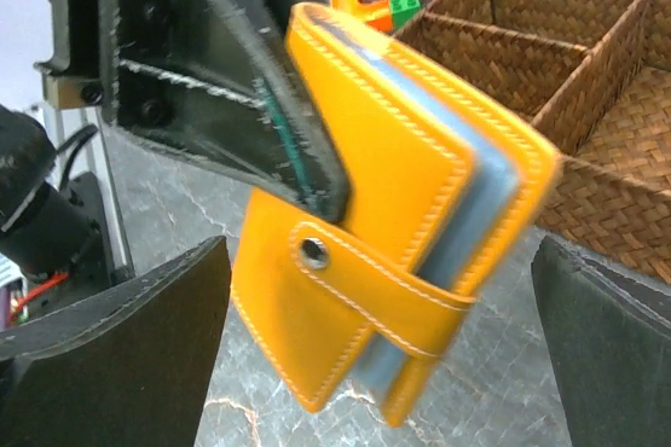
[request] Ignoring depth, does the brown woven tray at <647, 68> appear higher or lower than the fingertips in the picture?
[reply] Higher.
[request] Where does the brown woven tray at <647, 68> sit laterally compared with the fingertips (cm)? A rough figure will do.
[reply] Right by 22 cm.
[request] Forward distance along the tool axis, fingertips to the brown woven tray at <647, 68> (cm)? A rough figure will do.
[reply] About 27 cm.
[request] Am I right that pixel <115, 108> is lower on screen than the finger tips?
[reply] No.
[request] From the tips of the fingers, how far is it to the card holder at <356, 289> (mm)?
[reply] About 16 mm.
